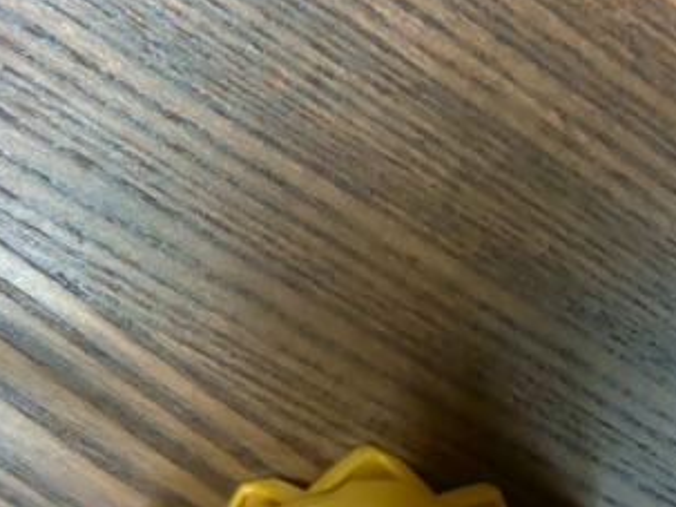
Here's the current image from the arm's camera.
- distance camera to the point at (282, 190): 8.2 centimeters
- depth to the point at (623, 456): 8.9 centimeters
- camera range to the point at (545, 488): 9.0 centimeters
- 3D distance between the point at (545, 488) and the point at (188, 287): 5.2 centimeters
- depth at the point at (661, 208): 8.1 centimeters
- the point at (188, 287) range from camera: 8.6 centimeters
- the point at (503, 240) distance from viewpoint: 8.3 centimeters
